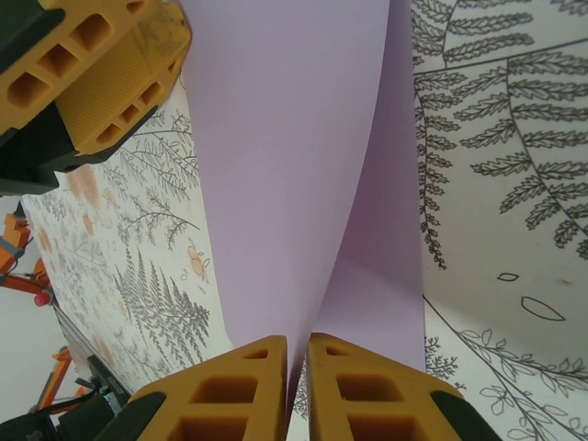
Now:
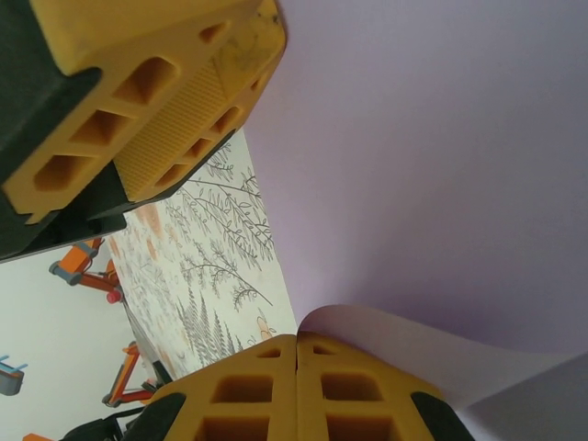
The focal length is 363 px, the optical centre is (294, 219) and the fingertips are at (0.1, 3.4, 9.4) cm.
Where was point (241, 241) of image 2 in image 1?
[172, 179]
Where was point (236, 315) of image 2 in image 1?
[170, 255]
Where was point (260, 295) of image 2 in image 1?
[189, 224]
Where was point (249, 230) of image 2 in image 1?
[179, 165]
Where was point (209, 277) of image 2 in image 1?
[146, 228]
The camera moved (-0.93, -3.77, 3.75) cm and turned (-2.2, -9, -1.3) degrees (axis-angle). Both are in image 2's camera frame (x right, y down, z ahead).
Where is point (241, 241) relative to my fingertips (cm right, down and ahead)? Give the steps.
Same point in image 1: (172, 179)
Lens distortion: small
Without the rotation = (172, 179) rotated by (2.2, 9, 1.3) degrees = (233, 165)
Disparity in y = 165 - 241 = -76 px
Pixels from centre = 165 - 219 = -54 px
Depth = (focal length · move down - pixels from centre · move ahead) / disparity = (363 · (-3.77) - (-54) · 3.75) / (-76) = (-1368.51 - (-202.5)) / (-76) = -1166.01 / (-76) = 15.3 cm
Right of the camera = (x - centre x) · depth / focal length = (241 - 294) · 15.3 / 363 = -2.2 cm
Down from the camera = (y - centre y) · depth / focal length = (241 - 219) · 15.3 / 363 = 0.9 cm
From the fingertips = (right, down, depth) - fingertips = (-2.2, 0.9, 15.3) - (0.1, 3.4, 9.4) = (-2.3, -2.5, 5.9) cm
Would closing now pinch that exact spot? no
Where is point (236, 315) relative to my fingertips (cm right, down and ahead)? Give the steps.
Same point in image 1: (170, 255)
Lens distortion: small
Without the rotation = (170, 255) rotated by (2.2, 9, 1.3) degrees = (231, 238)
Disparity in y = 238 - 315 = -77 px
Pixels from centre = 238 - 219 = 19 px
Depth = (focal length · move down - pixels from centre · move ahead) / disparity = (363 · (-3.77) - 19 · 3.75) / (-77) = (-1368.51 - 71.25) / (-77) = -1439.76 / (-77) = 18.7 cm
Right of the camera = (x - centre x) · depth / focal length = (236 - 294) · 18.7 / 363 = -3.0 cm
Down from the camera = (y - centre y) · depth / focal length = (315 - 219) · 18.7 / 363 = 4.9 cm
From the fingertips = (right, down, depth) - fingertips = (-3.0, 4.9, 18.7) - (0.1, 3.4, 9.4) = (-3.1, 1.5, 9.3) cm
Would closing now pinch that exact spot? no
